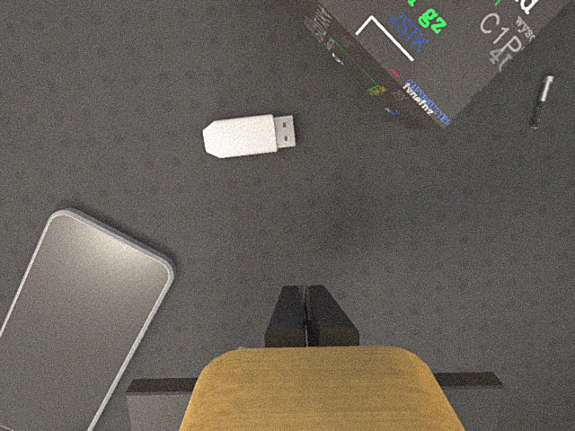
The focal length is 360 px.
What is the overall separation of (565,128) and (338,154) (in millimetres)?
112

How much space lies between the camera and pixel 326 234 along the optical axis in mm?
190

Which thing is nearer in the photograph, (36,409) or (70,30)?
(70,30)

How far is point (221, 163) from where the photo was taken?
0.18m

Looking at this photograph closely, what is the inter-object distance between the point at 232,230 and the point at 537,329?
0.18 m

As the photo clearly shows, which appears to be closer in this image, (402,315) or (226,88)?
(226,88)

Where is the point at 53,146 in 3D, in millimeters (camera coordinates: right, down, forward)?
(-116, -34, 178)

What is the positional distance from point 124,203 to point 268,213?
74 millimetres

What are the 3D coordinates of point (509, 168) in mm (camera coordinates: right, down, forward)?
(112, -24, 181)

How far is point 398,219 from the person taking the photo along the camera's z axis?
18.8 centimetres

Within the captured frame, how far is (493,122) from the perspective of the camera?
0.18 metres

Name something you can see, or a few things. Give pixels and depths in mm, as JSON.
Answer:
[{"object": "plug", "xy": [249, 136], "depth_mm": 167}, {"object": "phone", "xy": [76, 322], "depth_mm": 193}, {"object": "bolt", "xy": [542, 99], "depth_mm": 170}]

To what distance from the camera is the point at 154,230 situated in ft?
0.62

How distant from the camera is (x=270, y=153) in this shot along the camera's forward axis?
0.588 ft

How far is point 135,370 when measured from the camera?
0.687 feet

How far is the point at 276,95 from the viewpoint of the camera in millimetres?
173

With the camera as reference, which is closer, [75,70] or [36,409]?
[75,70]

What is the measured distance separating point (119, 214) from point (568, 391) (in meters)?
0.28
